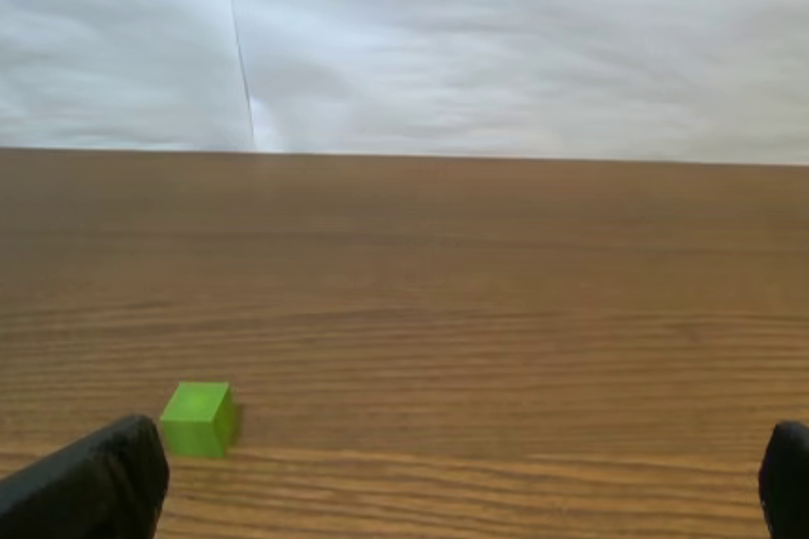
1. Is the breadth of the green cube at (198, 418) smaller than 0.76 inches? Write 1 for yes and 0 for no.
0
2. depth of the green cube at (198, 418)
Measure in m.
0.303 meters
